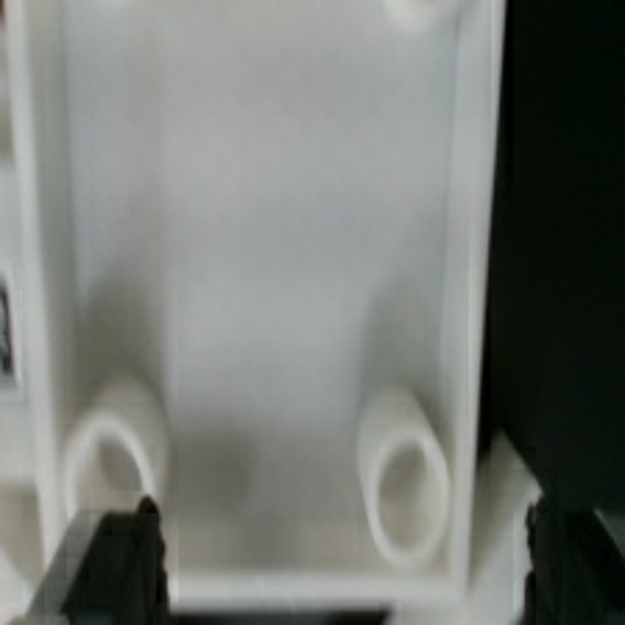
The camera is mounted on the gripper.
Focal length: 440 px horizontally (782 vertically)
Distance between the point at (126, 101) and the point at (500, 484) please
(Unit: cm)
17.8 centimetres.
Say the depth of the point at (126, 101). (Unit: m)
0.169 metres.
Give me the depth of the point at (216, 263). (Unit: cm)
18.0 centimetres.
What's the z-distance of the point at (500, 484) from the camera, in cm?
19.4 centimetres.
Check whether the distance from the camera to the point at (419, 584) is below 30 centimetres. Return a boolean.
True
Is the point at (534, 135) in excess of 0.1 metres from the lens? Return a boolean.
True
